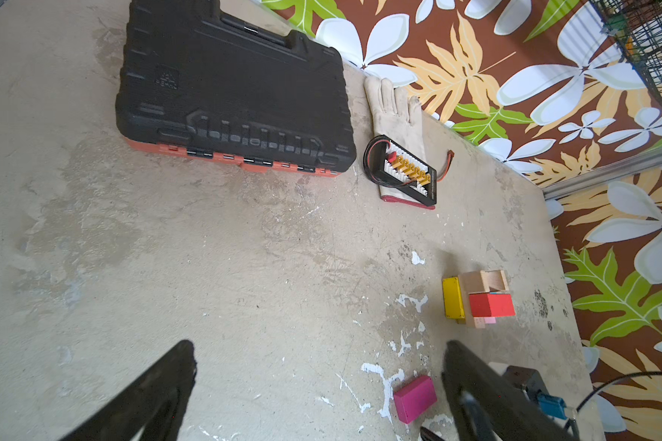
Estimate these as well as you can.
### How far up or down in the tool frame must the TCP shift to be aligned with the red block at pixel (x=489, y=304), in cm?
18.1 down

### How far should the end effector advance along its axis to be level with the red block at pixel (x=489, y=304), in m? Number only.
0.202

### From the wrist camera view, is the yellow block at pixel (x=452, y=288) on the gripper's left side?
No

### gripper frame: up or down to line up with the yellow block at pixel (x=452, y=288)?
down

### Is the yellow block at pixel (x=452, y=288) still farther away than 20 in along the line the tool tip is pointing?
No

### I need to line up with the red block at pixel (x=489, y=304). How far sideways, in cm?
24.6 right

